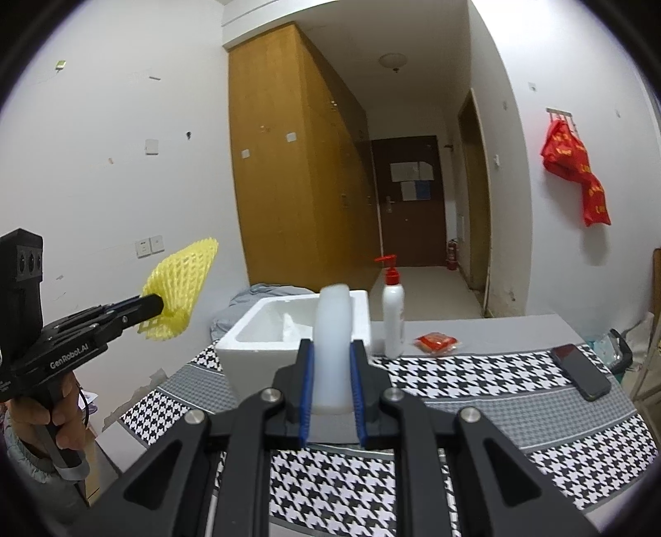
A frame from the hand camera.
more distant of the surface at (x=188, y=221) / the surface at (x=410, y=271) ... The surface at (x=410, y=271)
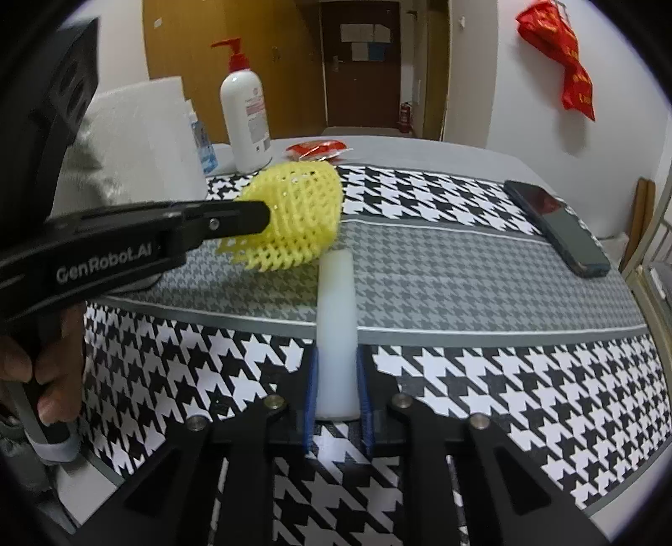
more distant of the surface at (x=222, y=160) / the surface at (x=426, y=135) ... The surface at (x=426, y=135)
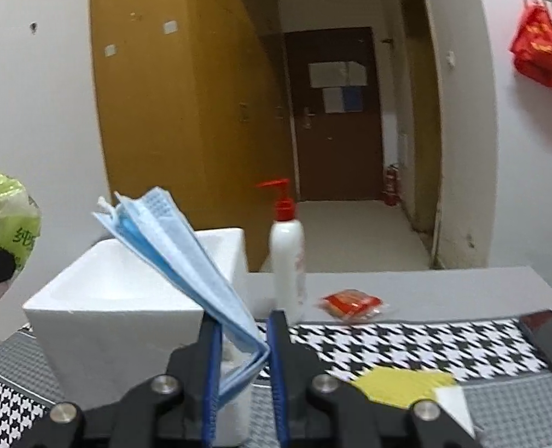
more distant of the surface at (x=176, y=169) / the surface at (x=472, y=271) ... The surface at (x=176, y=169)
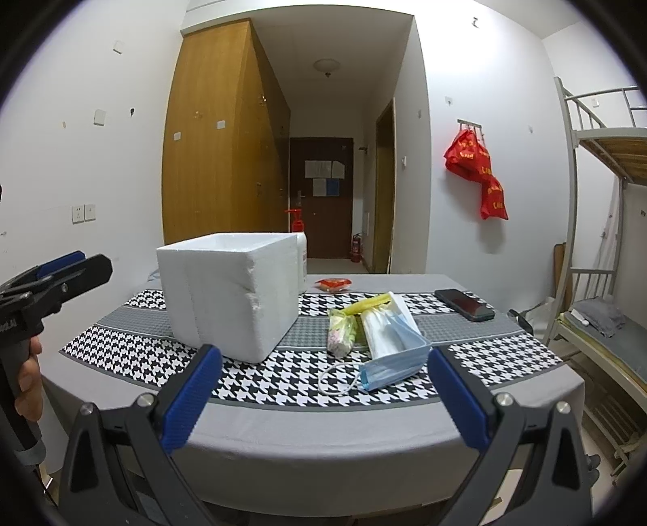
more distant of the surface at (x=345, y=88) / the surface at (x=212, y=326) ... The surface at (x=345, y=88)
